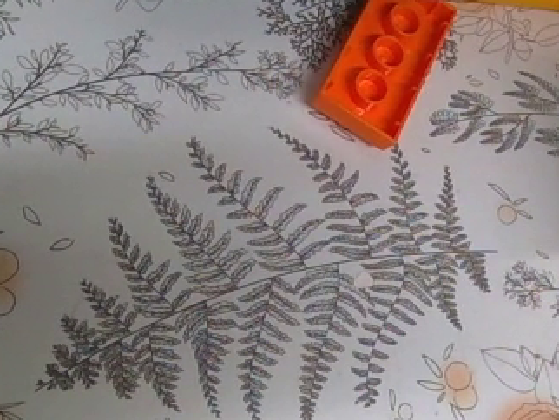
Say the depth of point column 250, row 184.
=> about 9.0 in
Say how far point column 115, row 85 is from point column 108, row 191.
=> about 1.4 in
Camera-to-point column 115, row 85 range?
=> about 8.8 in
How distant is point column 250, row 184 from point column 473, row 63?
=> about 4.3 in
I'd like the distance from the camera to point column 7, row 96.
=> about 8.4 in
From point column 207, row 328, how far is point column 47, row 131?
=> about 3.1 in
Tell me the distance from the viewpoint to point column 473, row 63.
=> about 10.7 in
